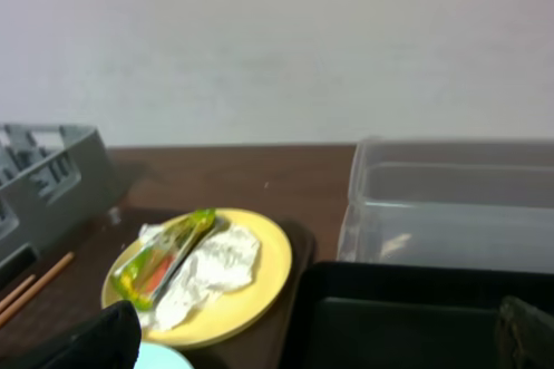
Along the approach vector, what's the offset from the TCP to the plate @ (213, 323)?
Answer:
17.4 centimetres
How far sideways must you move the gripper to be aligned with the plate @ (213, 323)?
Answer:
Left 8.7 centimetres
